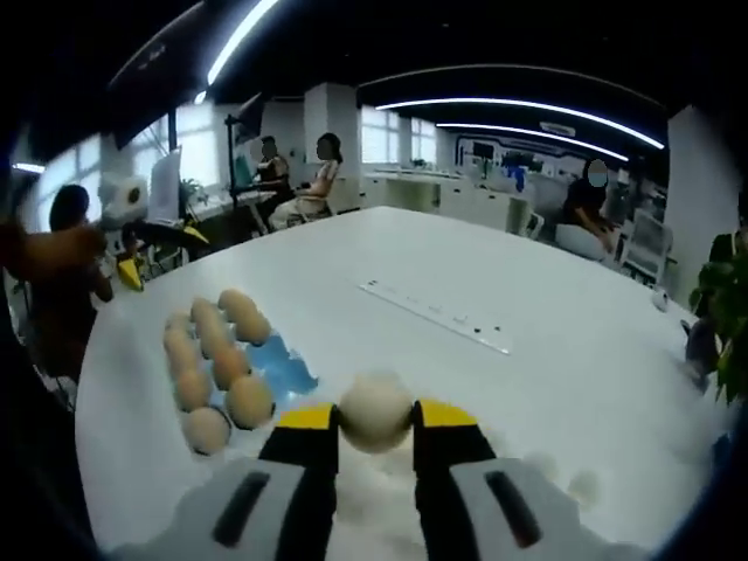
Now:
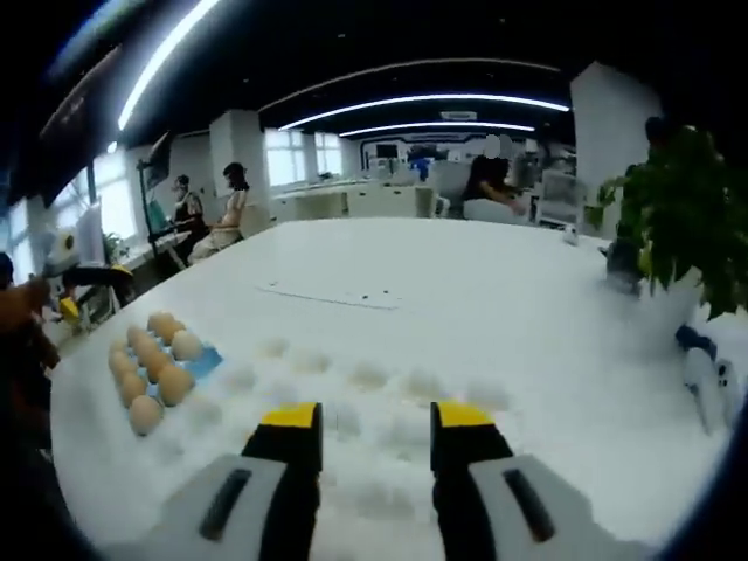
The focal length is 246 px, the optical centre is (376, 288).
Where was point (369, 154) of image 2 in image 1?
[464, 150]
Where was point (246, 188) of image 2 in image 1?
[338, 161]
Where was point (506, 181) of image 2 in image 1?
[600, 212]
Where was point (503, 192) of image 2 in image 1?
[595, 223]
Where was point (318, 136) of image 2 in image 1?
[415, 121]
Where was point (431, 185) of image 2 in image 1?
[527, 197]
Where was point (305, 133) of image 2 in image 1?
[402, 117]
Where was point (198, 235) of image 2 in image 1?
[282, 197]
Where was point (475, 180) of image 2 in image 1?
[570, 204]
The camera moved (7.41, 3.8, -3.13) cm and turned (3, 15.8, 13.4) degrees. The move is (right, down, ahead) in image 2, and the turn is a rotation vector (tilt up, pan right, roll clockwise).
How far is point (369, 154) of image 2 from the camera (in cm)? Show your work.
Same point in image 1: (464, 150)
Lens distortion: too large to triangulate
Depth ~ 550.8 cm
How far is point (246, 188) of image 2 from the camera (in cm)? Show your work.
Same point in image 1: (338, 161)
Lens distortion: too large to triangulate
Depth ~ 194.8 cm
